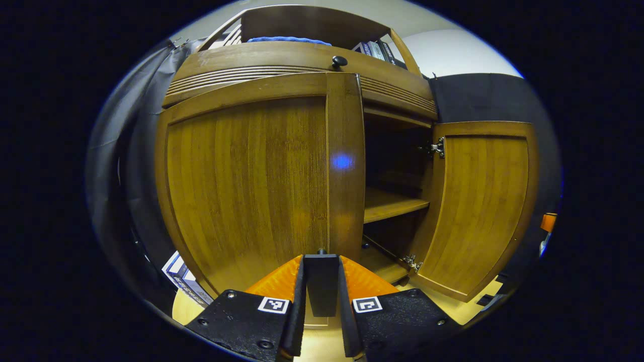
Depth estimate for pixel (401, 216), please. No need to be exact. Don't use digits. Forty-four centimetres.
Depth estimate for the bare inner shelf near (392, 203), please. No need to be exact. Don't use digits. Thirty-five centimetres.
Depth estimate for pixel (443, 140), please. No need to be exact. Don't use digits. Twenty-seven centimetres.
Depth estimate for pixel (206, 101), please. No need to be exact. Don't use digits. Nine centimetres.
Depth estimate for pixel (276, 106), please. No need to be exact. Don't use digits. Eleven centimetres.
Depth estimate for pixel (410, 163), please. No need to be exact. Don't use digits. Thirty-eight centimetres.
How far away does pixel (355, 221) sit from the point where this was shot? No need to be exact. Don't use digits. Fourteen centimetres.
I need the actual distance from the bare inner shelf near (392, 203) to pixel (206, 101), not the on-screen one. No need to be exact. Don't use digits. Thirty-nine centimetres.
